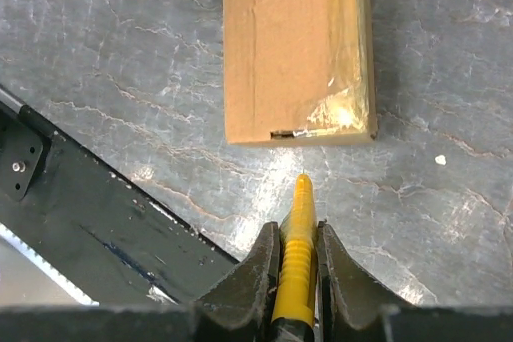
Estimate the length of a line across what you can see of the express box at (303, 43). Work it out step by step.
Actual size ≈ 9.4 cm
Opposite edges: (223, 46), (371, 42)
Apparent size = √((371 − 223)² + (46 − 42)²) = 148 px
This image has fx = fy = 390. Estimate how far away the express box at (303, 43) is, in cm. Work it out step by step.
Depth = focal length × actual size ÷ apparent size = 390 × 9.4 ÷ 148 = 24.8 cm
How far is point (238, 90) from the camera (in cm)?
24.9
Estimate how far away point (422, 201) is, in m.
0.271
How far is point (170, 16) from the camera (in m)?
0.318
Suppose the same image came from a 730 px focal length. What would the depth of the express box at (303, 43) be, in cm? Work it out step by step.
Depth = focal length × actual size ÷ apparent size = 730 × 9.4 ÷ 148 = 46.4 cm
